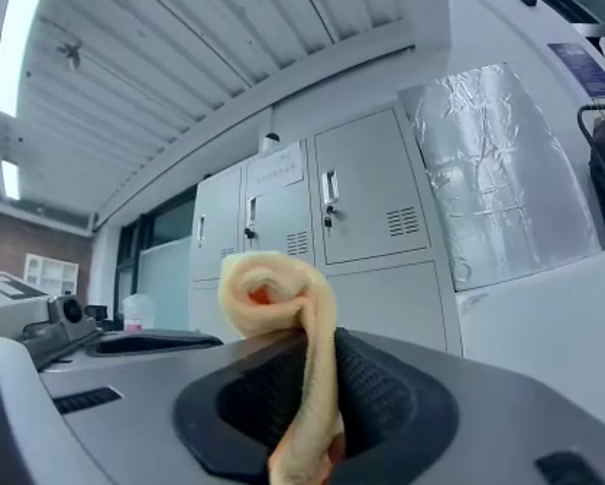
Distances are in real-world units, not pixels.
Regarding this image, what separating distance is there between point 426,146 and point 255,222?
591 mm

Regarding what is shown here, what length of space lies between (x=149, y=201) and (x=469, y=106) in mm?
3506

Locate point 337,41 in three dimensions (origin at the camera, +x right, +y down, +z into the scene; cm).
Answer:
(22.4, -138.5, 114.3)

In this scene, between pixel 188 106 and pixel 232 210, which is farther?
pixel 188 106

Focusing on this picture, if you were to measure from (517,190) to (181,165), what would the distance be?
252.0cm

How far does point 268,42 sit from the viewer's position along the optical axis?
45.18 inches

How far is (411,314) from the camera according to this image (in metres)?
0.447

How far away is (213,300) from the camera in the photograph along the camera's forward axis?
778 millimetres

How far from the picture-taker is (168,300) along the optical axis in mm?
2311

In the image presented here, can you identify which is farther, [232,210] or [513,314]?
[232,210]

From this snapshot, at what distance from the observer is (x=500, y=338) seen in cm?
30.8

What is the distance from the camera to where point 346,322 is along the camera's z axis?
52.1 centimetres

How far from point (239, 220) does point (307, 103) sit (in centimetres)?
108.1

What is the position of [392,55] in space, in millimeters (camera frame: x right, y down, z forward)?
(574, -1206, 1056)

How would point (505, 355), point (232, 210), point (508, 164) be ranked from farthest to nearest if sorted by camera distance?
1. point (232, 210)
2. point (508, 164)
3. point (505, 355)

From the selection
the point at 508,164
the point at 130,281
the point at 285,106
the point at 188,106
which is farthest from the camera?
the point at 130,281

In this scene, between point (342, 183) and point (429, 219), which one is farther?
point (342, 183)

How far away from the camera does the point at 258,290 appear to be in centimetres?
10.1

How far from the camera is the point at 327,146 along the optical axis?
63.3cm

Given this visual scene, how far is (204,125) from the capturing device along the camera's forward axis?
178.9 cm

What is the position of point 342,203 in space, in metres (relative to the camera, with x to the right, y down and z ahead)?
(0.107, -0.105, 0.577)

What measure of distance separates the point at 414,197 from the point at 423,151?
19.2 cm

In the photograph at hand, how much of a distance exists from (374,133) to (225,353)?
0.640 meters
